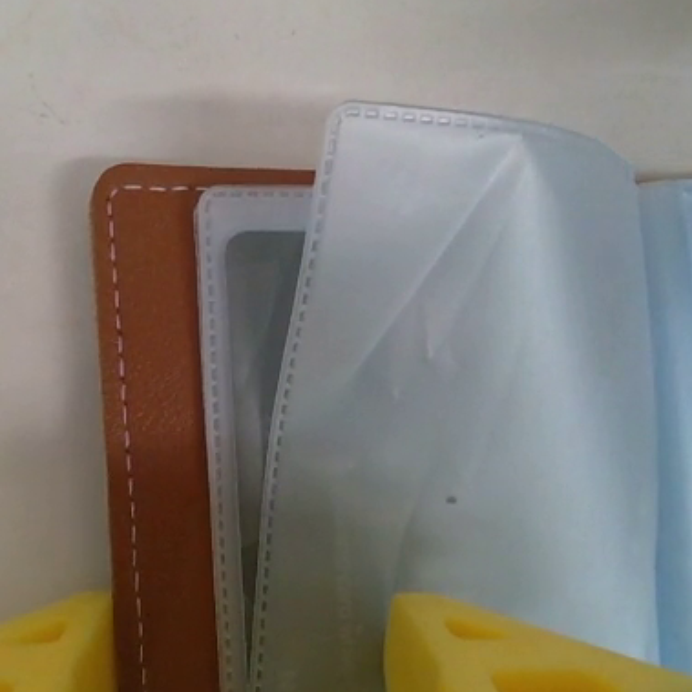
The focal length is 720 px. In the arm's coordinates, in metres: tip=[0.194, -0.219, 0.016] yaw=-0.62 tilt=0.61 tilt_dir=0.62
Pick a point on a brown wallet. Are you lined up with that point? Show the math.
Brown wallet: pixel (141, 201)
Going straight down, the gripper lands at: (257, 631)
Error right in the picture ≈ -0.015 m
Error up in the picture ≈ 0.057 m
Picture right, in the arm's axes = (cos(yaw), sin(yaw)) = (cos(-0.62), sin(-0.62)) = (0.814, -0.581)
Picture up, in the arm's axes = (-sin(yaw), cos(yaw)) = (0.581, 0.814)
Move = error right · picture right + error up · picture up = -0.015 · (0.814, -0.581) + 0.057 · (0.581, 0.814) = (0.021, 0.055) m
New position = tip + move = (0.194, -0.219) + (0.021, 0.055) = (0.215, -0.164) m
Distance to move = √(0.021² + 0.055²) = 0.059 m
Lined up (within 0.02 m)? 0.059 ≥ 0.02, so no
